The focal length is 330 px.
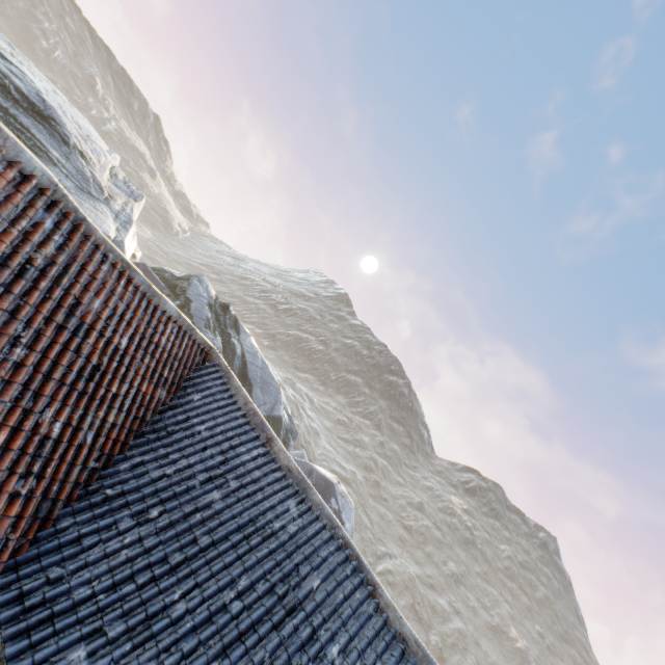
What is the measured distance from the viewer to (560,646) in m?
68.2

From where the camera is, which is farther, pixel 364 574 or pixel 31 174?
pixel 364 574

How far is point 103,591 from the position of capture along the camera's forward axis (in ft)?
13.1

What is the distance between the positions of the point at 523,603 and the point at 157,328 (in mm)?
95454

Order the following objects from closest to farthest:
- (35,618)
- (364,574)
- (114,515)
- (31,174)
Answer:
(35,618)
(31,174)
(114,515)
(364,574)

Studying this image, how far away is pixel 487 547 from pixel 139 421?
94.6m

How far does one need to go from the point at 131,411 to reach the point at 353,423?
246 feet

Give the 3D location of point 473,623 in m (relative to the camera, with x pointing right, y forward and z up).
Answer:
(20.35, 48.06, -42.13)

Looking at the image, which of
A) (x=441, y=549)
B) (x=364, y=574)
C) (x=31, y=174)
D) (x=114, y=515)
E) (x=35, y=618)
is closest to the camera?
(x=35, y=618)

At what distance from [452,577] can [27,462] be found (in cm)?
6741

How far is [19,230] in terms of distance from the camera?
12.7 ft

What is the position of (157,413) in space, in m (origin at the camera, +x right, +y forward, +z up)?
(-3.23, 6.13, -1.49)

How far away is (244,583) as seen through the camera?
14.9ft

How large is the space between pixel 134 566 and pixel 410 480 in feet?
274

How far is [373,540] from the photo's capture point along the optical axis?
42938 mm

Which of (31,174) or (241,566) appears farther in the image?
(241,566)

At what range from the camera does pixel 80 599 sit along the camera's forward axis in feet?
12.6

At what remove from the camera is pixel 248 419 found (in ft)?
22.1

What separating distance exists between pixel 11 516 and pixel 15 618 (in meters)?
1.02

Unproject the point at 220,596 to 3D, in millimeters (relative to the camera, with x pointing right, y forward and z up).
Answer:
(-1467, 4367, -3473)

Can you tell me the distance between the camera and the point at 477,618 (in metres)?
50.7

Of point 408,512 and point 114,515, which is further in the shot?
point 408,512

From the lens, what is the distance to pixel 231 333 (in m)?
23.3
